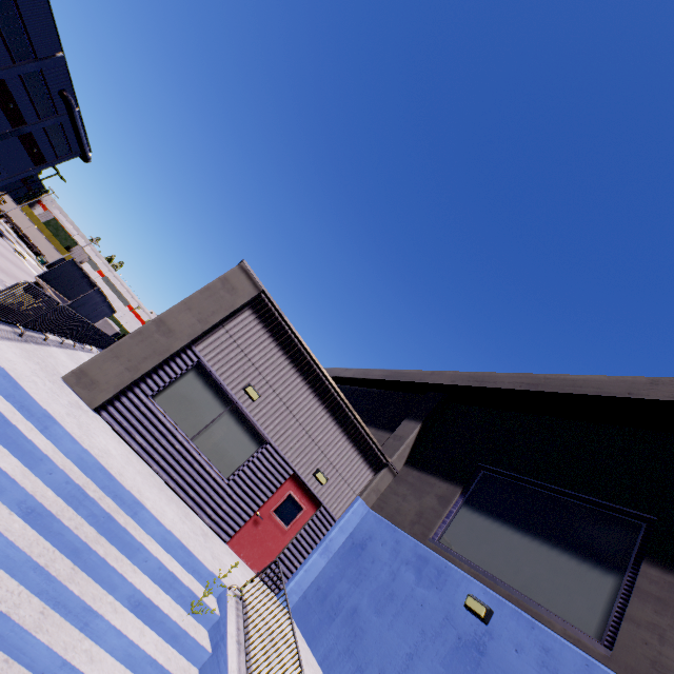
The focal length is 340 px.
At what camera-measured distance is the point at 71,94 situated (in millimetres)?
36625

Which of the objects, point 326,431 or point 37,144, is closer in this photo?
point 326,431

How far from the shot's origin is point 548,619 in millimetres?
6094

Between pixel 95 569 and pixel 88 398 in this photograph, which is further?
pixel 88 398

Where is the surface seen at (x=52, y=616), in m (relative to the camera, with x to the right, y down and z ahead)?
(-3.35, 3.29, 3.96)

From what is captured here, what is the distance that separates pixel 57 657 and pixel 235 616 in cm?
297

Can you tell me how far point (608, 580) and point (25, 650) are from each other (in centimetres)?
872

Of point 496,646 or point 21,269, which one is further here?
point 21,269

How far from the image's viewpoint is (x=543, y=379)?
32.0 feet

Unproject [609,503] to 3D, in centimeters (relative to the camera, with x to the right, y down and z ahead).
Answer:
(571, 350, 707)

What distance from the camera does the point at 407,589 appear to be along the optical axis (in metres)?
8.03

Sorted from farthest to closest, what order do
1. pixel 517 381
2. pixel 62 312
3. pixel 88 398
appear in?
1. pixel 517 381
2. pixel 62 312
3. pixel 88 398

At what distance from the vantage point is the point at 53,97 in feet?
117

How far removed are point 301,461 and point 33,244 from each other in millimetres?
83742

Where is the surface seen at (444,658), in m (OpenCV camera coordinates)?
(2.08, 6.20, 6.49)

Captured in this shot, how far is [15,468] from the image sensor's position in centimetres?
452

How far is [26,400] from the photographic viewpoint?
17.0 ft

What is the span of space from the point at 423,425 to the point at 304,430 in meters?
4.61

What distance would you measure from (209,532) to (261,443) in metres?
2.44

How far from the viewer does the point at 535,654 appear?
229 inches

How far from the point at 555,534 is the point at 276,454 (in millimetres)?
6994

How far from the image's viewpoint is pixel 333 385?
1056cm

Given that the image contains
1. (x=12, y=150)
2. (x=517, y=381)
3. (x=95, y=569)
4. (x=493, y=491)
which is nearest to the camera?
(x=95, y=569)
